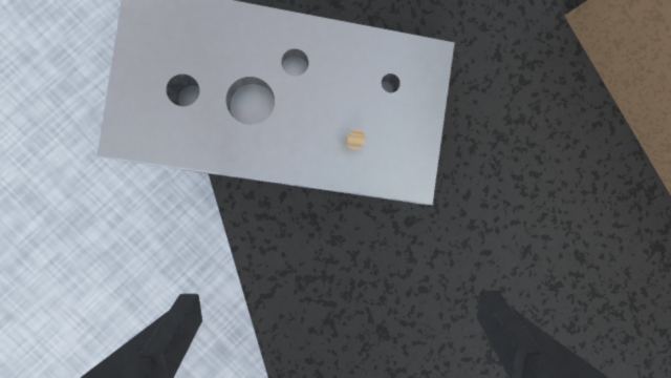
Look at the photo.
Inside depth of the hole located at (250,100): 1 cm
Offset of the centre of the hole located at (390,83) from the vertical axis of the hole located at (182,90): 8 cm
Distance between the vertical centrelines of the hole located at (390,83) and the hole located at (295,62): 4 cm
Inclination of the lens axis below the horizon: 84 deg
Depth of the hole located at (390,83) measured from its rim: 1 cm
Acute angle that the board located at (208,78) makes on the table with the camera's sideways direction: 8 deg
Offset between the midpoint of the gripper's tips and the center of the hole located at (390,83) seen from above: 8 cm
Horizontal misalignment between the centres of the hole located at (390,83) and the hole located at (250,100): 6 cm
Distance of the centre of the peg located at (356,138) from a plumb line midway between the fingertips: 5 cm
